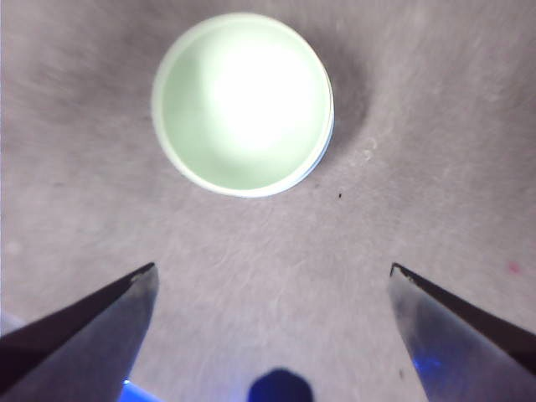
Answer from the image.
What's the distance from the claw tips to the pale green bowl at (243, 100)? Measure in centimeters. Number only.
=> 26.4
